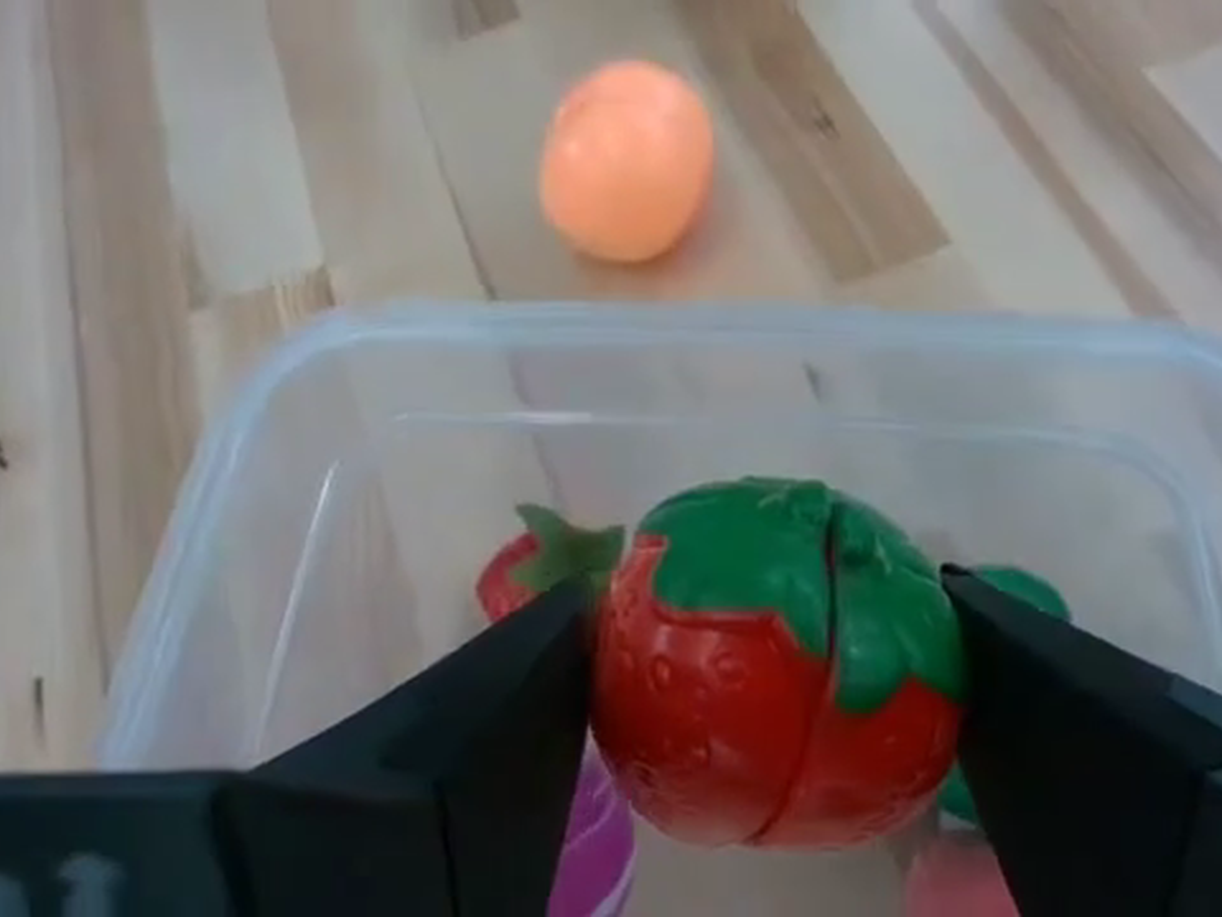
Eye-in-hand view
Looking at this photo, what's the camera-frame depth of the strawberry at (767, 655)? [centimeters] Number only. 8.1
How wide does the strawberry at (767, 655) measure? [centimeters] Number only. 4.0
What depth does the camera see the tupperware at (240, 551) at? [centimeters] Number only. 13.0
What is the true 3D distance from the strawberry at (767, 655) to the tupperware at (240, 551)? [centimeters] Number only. 9.2
